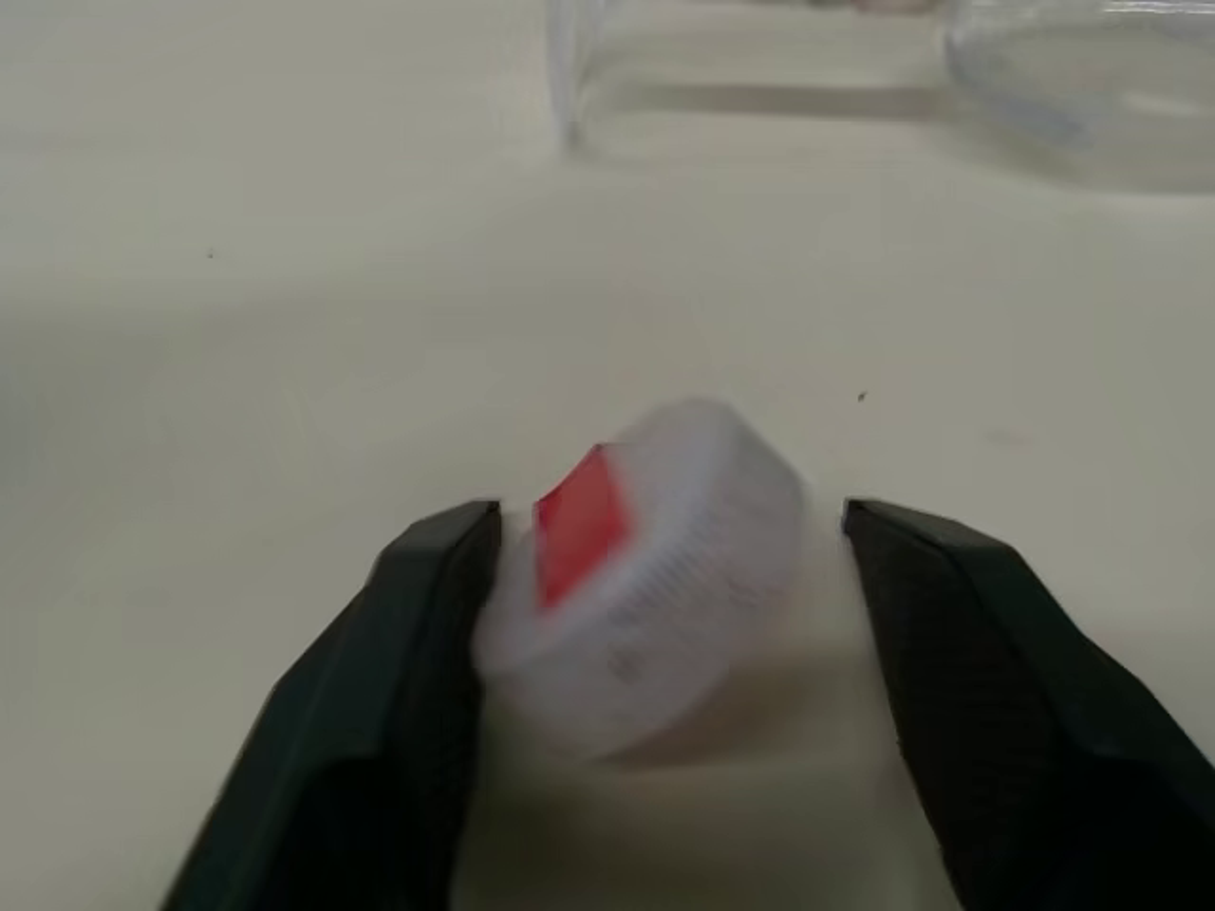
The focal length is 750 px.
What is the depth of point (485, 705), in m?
0.086
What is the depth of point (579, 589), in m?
0.073
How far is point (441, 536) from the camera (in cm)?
7.7
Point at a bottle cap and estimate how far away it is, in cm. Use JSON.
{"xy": [638, 568], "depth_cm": 7.1}
